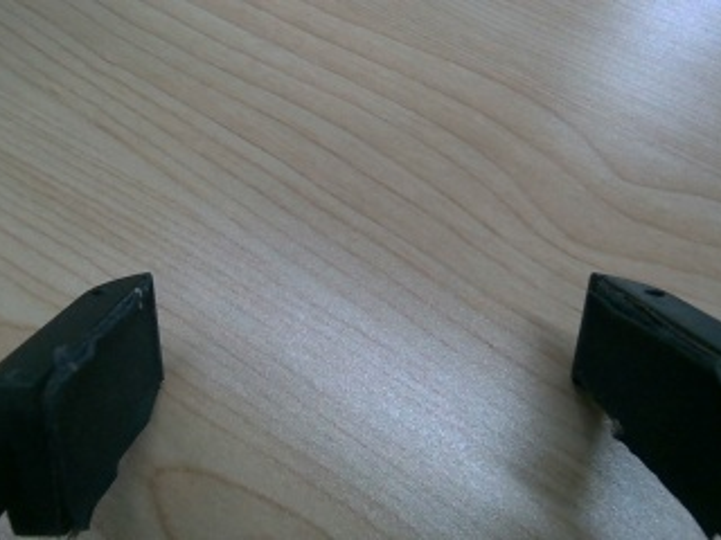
Of the point at [629, 354] and the point at [233, 52], which is a longer way from the camera? Answer in a sentence. -> The point at [233, 52] is the more distant one.
Give the 3D distance separating the point at [629, 354] and the point at [140, 257]. I need it in metres. Round it. Answer in a sentence. -> It comes to 0.10 m.
Taking depth into account, what's the distance between the point at [636, 489] and the point at [645, 82]? I need it in metres. Round it. Tell me briefly. -> Roughly 0.11 m.
Range to the point at [636, 489]? I need it in metres. Round it. Answer in a sentence. -> That's 0.09 m.
Guess how far the point at [215, 516] is from the lens. I need it in metres. Round it. Answer in a sentence. -> It's about 0.09 m away.
